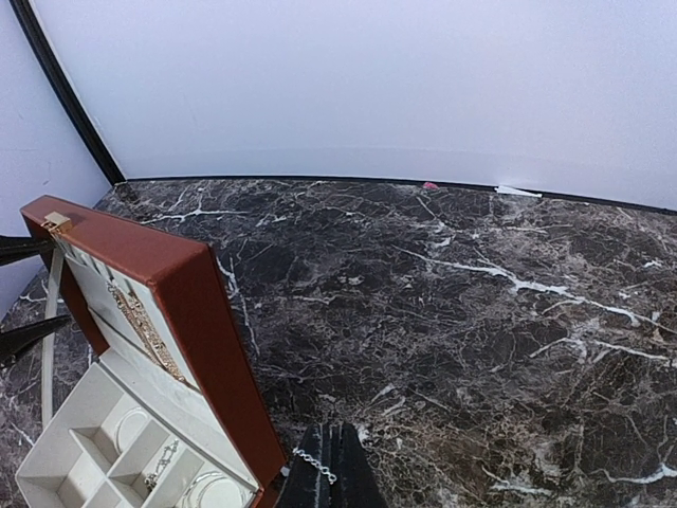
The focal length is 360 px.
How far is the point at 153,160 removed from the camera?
0.693 meters

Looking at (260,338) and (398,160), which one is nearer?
(260,338)

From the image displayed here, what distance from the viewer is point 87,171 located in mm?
718

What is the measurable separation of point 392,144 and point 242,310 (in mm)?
294

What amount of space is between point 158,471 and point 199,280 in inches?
10.39

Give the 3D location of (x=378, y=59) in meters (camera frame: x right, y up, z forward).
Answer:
(0.060, 0.235, 0.391)

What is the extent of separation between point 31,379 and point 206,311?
0.493 m

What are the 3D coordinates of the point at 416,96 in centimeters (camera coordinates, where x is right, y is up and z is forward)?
(10.8, 19.5, 41.0)

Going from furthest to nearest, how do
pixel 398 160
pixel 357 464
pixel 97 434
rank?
pixel 398 160 → pixel 97 434 → pixel 357 464

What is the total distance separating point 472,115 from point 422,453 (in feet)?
1.224

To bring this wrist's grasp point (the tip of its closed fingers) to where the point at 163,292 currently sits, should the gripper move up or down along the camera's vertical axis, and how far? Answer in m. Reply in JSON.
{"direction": "up", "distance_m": 0.039}

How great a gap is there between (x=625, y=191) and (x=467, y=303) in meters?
0.300

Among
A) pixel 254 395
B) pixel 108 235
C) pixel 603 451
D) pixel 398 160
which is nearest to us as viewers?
pixel 108 235

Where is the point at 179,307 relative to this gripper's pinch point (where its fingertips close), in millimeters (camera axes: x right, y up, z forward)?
(-54, 33, 28)

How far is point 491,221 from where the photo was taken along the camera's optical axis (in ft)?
1.291

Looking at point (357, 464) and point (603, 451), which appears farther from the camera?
point (603, 451)

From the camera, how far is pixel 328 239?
17.19 inches

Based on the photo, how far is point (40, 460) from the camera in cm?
24.9

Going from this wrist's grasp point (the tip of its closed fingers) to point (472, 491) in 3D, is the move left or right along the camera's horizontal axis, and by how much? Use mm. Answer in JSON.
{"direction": "right", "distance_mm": 106}

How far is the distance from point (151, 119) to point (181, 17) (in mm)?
234

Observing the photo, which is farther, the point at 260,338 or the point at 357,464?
the point at 260,338

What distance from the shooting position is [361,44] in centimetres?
38.4

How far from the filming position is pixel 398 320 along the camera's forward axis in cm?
33.8

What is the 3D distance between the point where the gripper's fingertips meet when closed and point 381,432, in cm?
20.0

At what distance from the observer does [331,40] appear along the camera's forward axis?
392mm

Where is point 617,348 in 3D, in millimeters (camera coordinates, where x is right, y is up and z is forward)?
(263, -85, 250)

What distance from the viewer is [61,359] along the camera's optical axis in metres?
0.401
